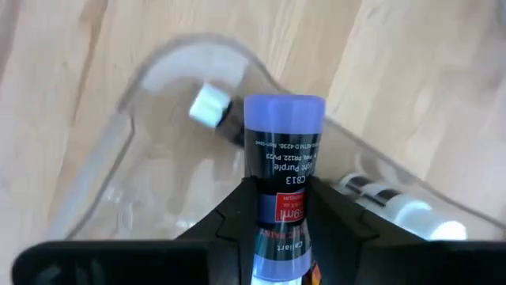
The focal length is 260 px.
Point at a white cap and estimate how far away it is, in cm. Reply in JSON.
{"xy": [211, 102], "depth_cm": 17.1}
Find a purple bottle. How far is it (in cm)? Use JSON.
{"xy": [283, 117], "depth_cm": 8.7}
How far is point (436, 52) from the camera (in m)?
0.236
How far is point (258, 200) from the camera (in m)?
0.095
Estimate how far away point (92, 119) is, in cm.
18.5
